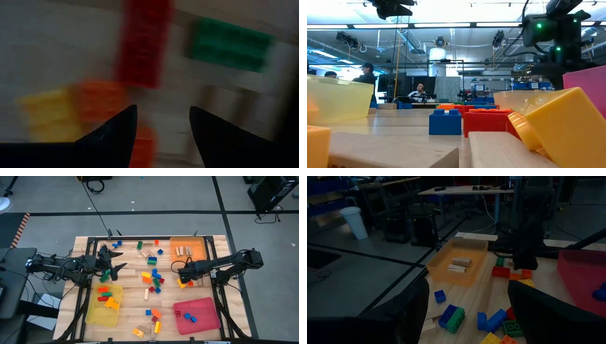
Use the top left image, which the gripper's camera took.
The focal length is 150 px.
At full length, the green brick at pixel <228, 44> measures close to 2.6 inches.
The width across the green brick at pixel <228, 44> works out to 1.3 inches.
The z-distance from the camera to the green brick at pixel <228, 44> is 4.7 inches.
